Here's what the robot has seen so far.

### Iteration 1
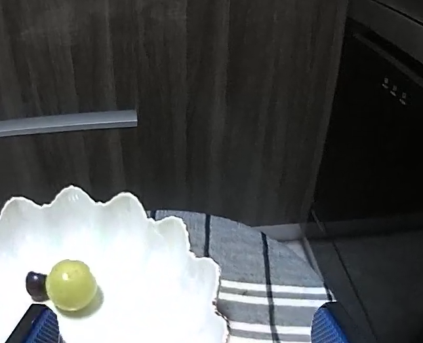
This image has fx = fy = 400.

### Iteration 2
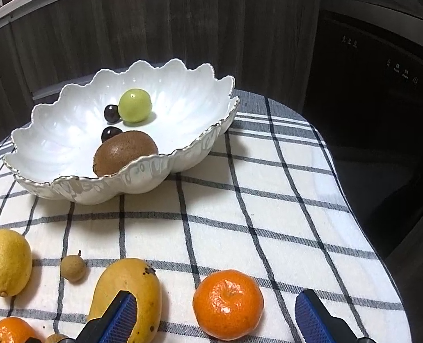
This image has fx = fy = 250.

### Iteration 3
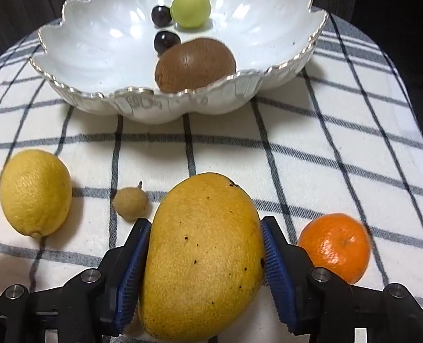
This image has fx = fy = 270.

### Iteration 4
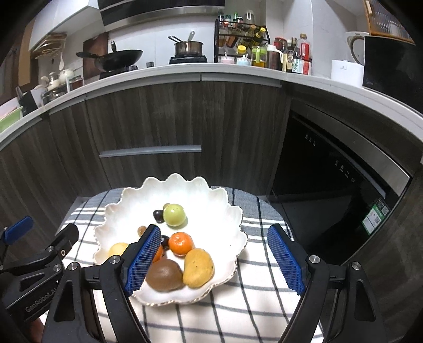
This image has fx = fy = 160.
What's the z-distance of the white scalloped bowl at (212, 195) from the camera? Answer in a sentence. I'd say 35.0 centimetres.
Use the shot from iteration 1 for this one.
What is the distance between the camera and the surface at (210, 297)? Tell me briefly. Close to 31.6 centimetres.
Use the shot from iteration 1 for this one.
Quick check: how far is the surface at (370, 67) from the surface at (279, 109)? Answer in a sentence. I get 24.5 centimetres.
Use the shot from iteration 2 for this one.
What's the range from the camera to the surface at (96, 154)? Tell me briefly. Approximately 22.2 centimetres.
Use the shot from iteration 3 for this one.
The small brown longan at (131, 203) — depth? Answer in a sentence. I'd say 16.8 centimetres.
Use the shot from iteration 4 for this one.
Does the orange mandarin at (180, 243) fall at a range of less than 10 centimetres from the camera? No.
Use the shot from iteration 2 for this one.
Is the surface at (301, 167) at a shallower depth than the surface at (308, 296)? No.
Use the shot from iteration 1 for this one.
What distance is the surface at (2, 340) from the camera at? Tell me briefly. 31.8 centimetres.
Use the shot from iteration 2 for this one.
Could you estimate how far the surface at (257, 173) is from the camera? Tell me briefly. Roughly 27.2 centimetres.
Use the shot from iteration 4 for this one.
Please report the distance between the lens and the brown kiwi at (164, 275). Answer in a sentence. The depth is 20.6 centimetres.
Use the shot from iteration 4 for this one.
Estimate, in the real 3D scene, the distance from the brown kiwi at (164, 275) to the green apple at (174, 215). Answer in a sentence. They're about 13.0 centimetres apart.
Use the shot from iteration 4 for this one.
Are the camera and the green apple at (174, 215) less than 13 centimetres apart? No.
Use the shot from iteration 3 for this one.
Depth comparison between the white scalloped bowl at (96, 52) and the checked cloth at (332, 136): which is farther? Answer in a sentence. The more distant is the white scalloped bowl.
